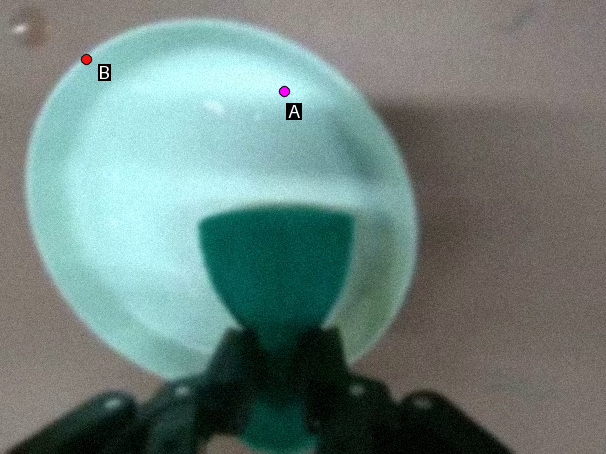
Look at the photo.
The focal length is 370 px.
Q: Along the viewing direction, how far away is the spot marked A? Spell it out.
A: One hundred fifty-seven millimetres.
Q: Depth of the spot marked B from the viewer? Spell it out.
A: One hundred forty-nine millimetres.
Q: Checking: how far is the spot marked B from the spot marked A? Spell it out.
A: Eighty-one millimetres.
